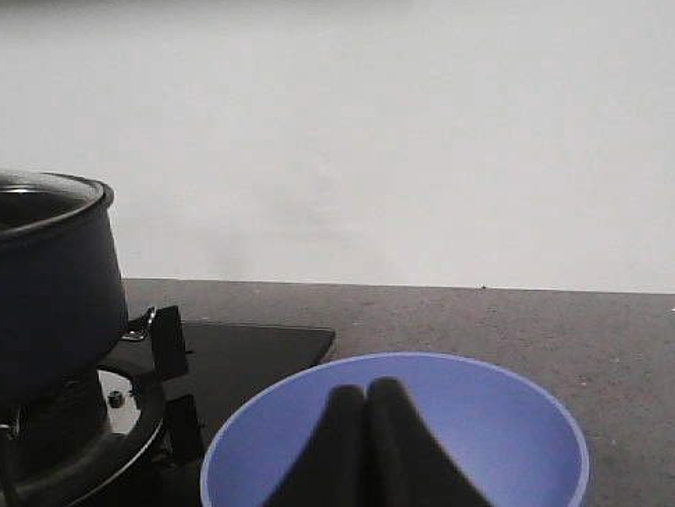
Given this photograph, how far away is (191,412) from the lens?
0.434 m

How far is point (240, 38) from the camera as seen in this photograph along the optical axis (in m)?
0.575

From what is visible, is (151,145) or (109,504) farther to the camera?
(151,145)

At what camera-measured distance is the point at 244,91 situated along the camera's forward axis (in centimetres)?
59.0

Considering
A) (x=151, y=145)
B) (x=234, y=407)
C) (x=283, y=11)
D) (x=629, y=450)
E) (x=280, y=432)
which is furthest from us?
(x=151, y=145)

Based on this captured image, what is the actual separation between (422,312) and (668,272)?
0.199m

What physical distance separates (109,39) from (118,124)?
0.075 metres

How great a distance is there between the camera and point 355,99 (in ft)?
1.846

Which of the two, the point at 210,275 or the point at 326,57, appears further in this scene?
the point at 210,275

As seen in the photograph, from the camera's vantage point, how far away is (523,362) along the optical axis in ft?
1.517

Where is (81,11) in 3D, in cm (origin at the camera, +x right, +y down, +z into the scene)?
(-22.4, -21.2, 61.1)

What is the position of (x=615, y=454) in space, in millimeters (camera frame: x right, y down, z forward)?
(148, 107, 360)

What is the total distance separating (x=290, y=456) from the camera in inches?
12.66

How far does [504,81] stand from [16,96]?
45.5cm

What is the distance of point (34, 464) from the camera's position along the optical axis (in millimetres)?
371

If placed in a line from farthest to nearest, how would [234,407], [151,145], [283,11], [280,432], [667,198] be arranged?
[151,145] > [283,11] > [667,198] > [234,407] > [280,432]

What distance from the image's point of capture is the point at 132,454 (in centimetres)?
38.8

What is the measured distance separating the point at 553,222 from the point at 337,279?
200 mm

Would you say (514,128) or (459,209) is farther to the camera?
(459,209)

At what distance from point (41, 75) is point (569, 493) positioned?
59.3 cm

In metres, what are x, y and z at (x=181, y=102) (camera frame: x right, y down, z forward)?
(-0.138, -0.134, 0.612)

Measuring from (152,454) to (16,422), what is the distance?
0.083 meters

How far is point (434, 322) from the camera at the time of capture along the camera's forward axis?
533 millimetres
